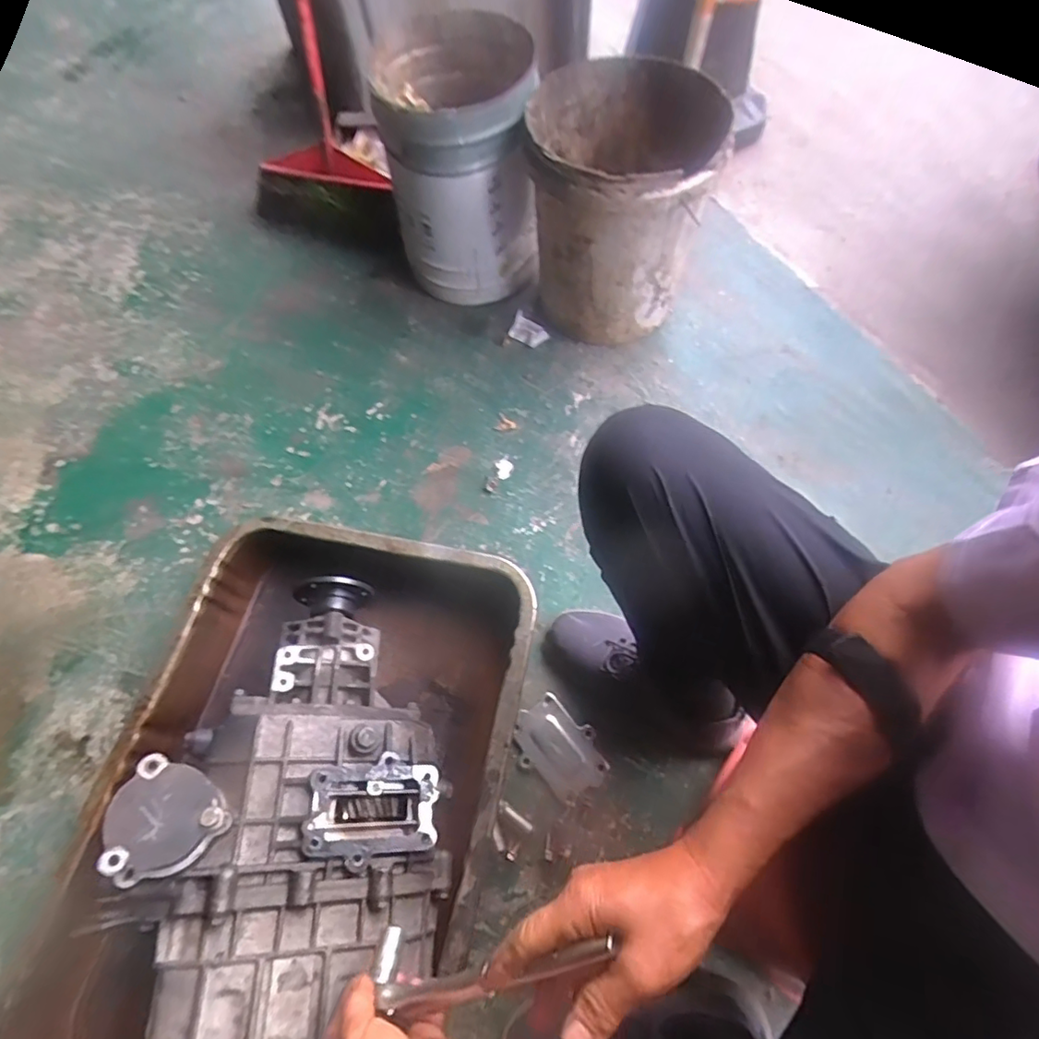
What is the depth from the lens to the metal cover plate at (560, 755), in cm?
70.9
